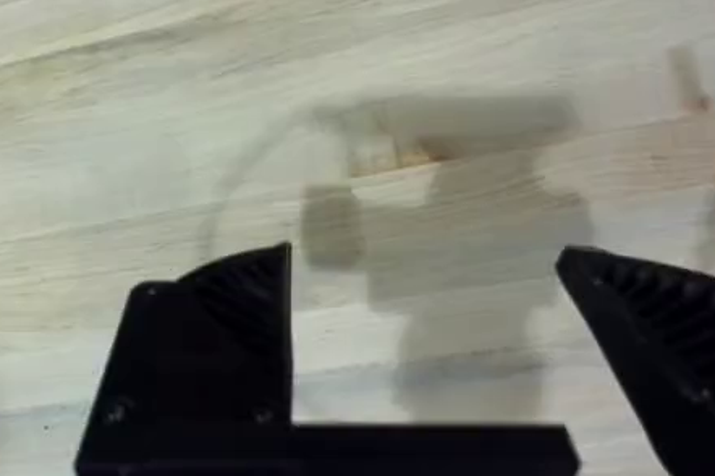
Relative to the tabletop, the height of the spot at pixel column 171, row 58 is 0.0 cm.
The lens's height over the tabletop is 43.0 cm.
